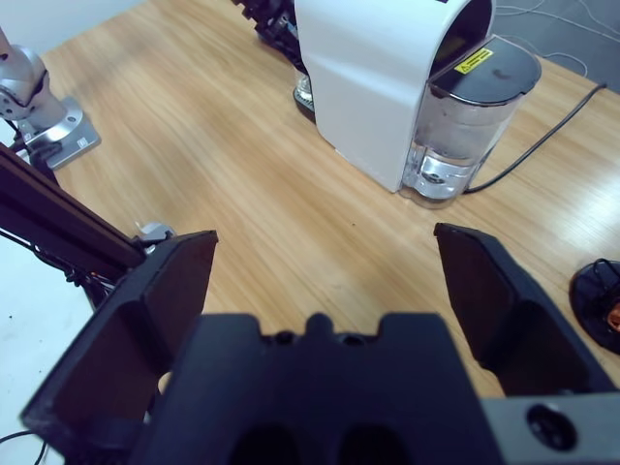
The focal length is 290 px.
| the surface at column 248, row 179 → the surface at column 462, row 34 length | 31.9 cm. |
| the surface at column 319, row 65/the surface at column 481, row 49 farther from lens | The surface at column 319, row 65. |
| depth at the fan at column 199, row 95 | Fan not found. |
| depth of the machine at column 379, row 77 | 29.5 cm. |
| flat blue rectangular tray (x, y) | No flat blue rectangular tray in view. |
